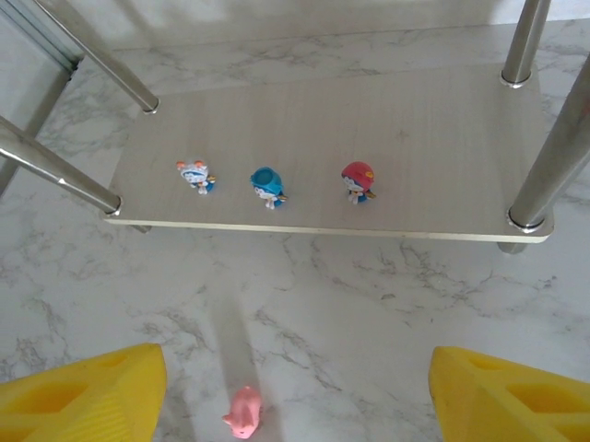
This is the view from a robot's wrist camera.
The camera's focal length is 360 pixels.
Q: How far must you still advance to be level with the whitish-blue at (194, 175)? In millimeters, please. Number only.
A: 313
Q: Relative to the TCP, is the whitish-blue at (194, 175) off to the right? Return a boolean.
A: False
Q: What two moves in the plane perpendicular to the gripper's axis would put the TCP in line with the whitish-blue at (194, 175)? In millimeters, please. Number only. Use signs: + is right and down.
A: [-114, 45]
